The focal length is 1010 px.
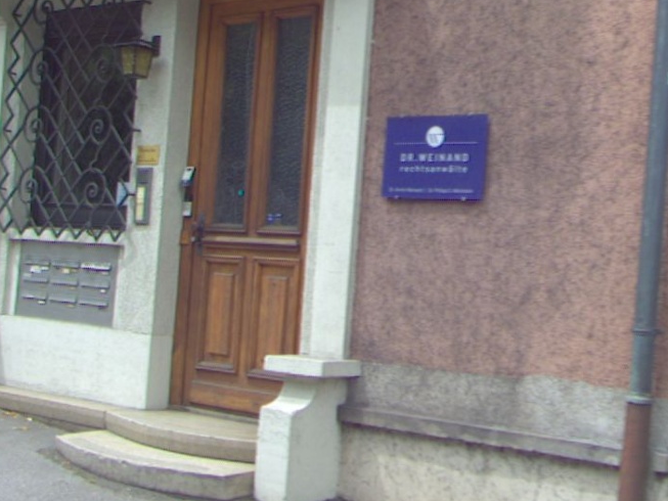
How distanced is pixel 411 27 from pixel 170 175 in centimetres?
190

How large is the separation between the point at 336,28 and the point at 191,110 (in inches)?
50.7

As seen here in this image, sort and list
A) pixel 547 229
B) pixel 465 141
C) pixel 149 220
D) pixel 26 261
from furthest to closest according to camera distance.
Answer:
pixel 26 261, pixel 149 220, pixel 465 141, pixel 547 229

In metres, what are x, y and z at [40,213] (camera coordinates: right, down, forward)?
(-1.97, -0.24, 7.19)

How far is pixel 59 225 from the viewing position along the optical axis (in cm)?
709

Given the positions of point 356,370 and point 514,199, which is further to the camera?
point 356,370

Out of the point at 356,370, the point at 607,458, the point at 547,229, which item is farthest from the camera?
the point at 356,370

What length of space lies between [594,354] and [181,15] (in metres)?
3.35

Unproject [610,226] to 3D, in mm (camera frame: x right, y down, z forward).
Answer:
(1261, -108, 4481)

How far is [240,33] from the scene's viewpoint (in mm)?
6250

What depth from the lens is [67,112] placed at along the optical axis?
7555 mm

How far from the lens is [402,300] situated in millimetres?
5154

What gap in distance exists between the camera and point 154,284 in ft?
20.6

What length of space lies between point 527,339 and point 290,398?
1.29 meters

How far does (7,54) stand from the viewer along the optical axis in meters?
7.29

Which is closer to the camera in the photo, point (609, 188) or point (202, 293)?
point (609, 188)

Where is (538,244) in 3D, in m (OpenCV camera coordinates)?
(0.97, -0.03, 4.68)

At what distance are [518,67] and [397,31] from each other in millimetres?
769

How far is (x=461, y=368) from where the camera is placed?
16.1ft

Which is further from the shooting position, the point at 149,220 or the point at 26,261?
the point at 26,261

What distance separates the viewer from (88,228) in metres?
6.96

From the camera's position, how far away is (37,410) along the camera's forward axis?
651 centimetres

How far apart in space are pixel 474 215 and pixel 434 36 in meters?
0.93
